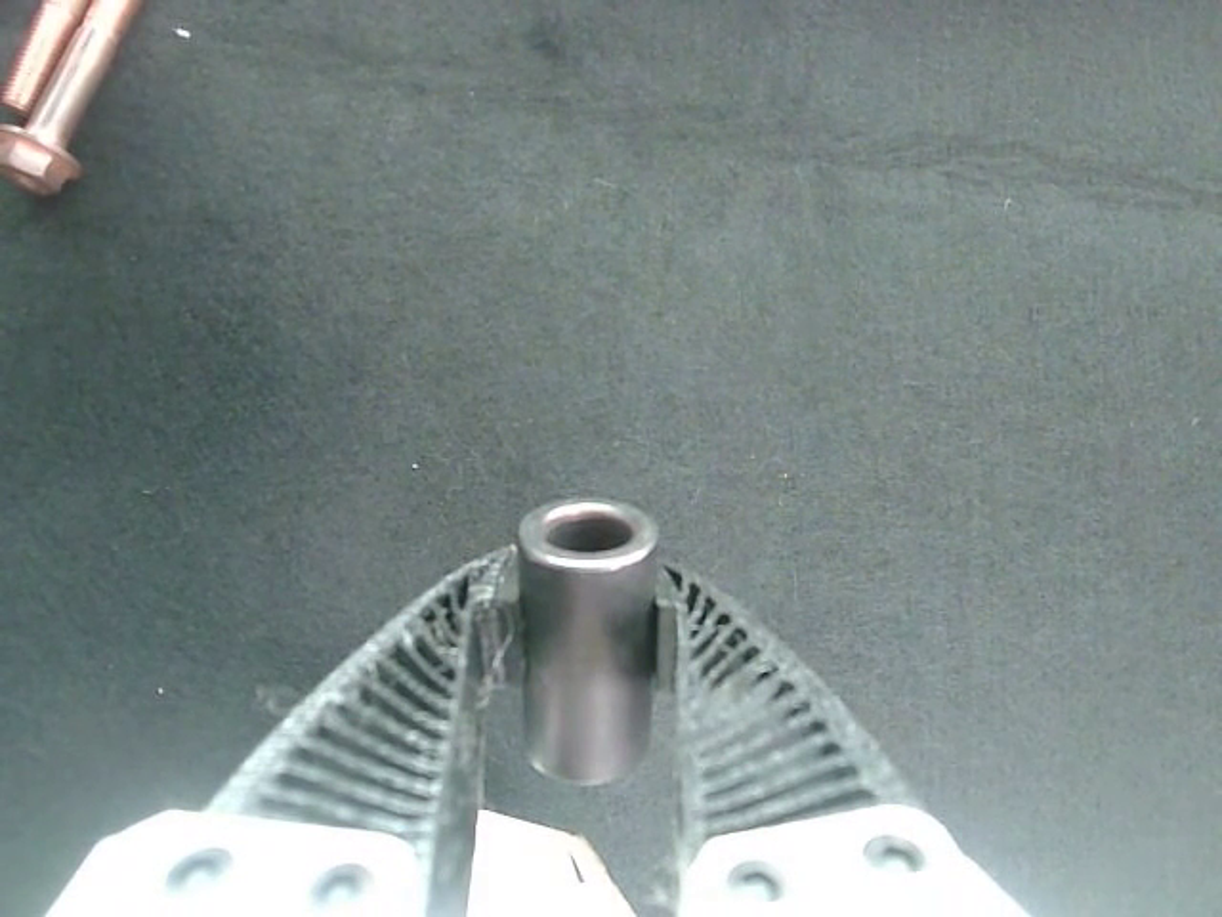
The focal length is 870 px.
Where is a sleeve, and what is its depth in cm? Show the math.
Location: (587, 669)
Opposite edges: (587, 499), (596, 783)
Span in pixels = sqrt((596 - 587)^2 + (783 - 499)^2) = 284 px
Actual span: about 4.3 cm
Depth = focal length * actual span / span in pixels = 870 * 4.3 / 284 = 13.2 cm
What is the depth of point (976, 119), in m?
0.281
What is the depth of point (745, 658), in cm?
10.6
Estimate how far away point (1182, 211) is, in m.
0.287
